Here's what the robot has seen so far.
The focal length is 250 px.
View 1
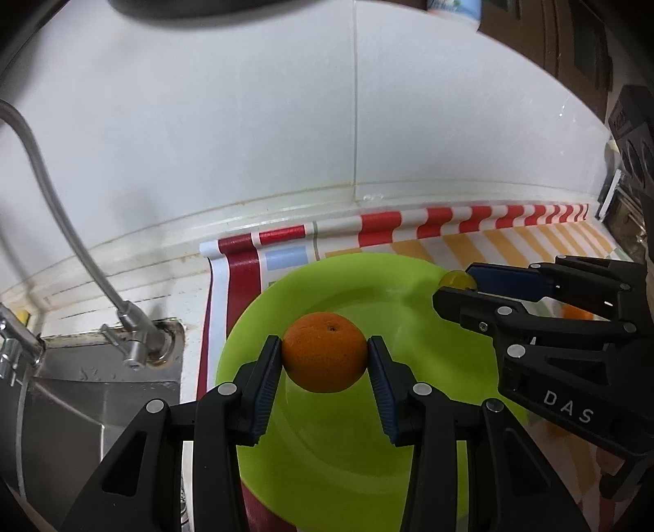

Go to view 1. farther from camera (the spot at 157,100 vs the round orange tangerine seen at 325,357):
The spot at 157,100
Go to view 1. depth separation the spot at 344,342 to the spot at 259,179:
10.3 cm
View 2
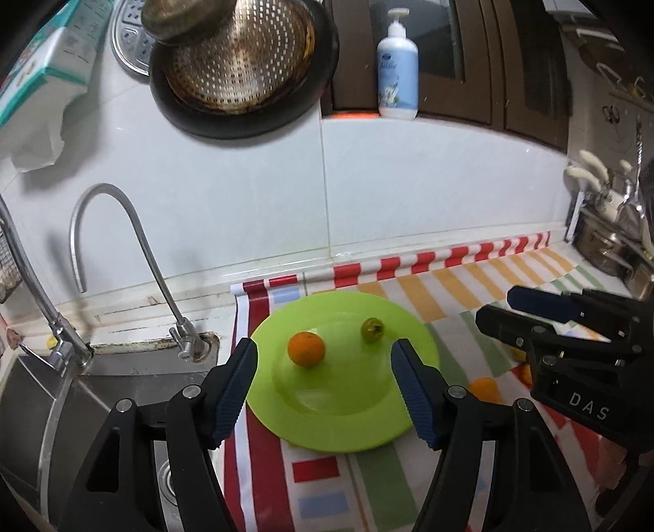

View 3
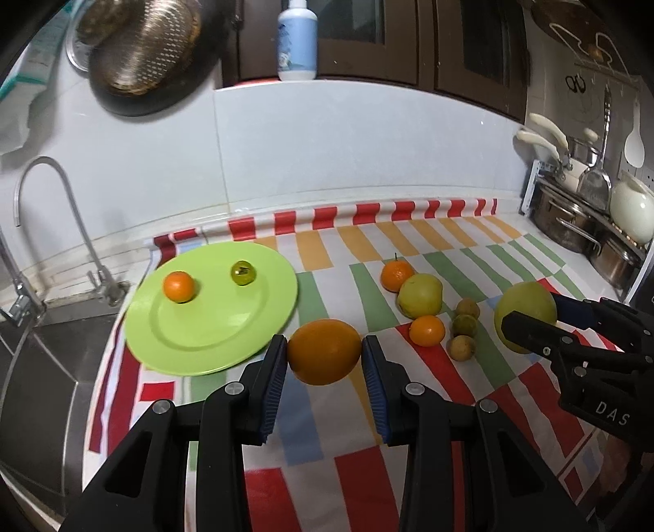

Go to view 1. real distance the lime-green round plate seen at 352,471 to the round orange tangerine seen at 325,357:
8.3 cm
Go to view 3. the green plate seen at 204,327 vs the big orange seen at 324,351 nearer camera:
The big orange
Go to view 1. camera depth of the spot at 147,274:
22.5 cm
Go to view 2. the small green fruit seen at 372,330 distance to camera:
28.0 cm
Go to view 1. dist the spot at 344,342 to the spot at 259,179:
16.9 cm
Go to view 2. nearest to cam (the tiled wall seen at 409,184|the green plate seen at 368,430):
The green plate
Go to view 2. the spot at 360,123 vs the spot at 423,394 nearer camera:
The spot at 423,394
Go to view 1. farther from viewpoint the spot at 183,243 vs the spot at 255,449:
The spot at 183,243
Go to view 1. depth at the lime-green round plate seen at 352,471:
11.4 cm
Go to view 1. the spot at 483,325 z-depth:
9.9 cm
